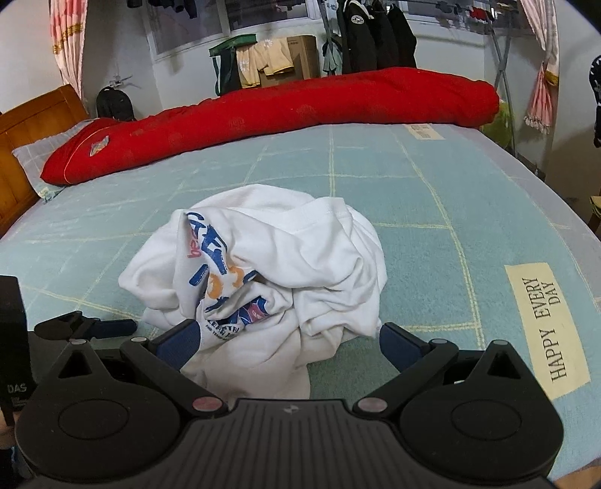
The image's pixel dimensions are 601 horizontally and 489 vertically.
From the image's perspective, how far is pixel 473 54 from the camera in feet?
5.53

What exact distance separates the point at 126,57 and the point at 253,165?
2524 millimetres

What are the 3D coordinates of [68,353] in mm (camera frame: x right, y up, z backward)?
(-76, -32, -71)

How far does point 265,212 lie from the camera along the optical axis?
0.22m

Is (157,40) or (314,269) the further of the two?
(157,40)

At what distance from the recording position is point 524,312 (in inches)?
7.49

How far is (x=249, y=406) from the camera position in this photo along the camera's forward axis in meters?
0.06

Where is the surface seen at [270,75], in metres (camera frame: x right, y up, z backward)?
(-0.122, 1.239, -1.600)

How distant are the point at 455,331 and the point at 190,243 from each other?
0.22m

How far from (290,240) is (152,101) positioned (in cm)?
295.7

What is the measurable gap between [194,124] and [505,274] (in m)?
0.82

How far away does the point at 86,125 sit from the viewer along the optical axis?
1.25 metres

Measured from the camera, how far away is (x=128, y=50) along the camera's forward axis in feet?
5.79

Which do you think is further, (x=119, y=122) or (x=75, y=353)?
(x=119, y=122)

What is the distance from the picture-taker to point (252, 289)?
18.9 cm

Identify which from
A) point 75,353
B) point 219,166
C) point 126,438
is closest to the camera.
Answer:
point 126,438

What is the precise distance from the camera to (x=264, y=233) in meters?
0.20

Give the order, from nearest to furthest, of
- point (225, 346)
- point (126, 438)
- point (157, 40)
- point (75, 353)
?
point (126, 438)
point (75, 353)
point (225, 346)
point (157, 40)

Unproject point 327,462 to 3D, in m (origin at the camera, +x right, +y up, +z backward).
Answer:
(0.008, -0.040, -0.044)

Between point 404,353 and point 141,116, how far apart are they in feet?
9.42

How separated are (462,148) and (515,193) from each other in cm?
21.3

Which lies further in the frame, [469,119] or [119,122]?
[119,122]

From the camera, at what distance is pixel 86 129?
1070mm
